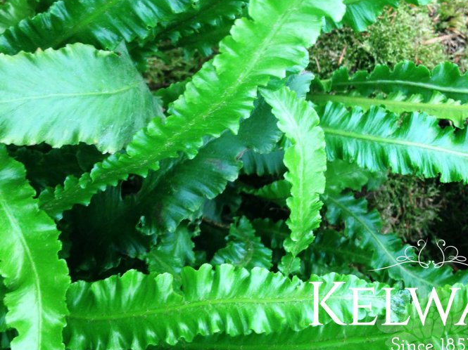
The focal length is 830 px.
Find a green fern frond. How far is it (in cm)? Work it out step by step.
Position in the image: (192, 306)
Edge pixels: (68, 318), (381, 289)
Size in the image = sqrt((381 - 68)^2 + (318 - 289)^2) = 314 px
True size ≈ 25.0 cm
Depth = focal length * true size / size in the image = 830 * 25.0 / 314 = 66.1 cm
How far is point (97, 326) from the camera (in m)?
0.670
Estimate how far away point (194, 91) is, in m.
0.648
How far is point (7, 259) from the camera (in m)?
0.639
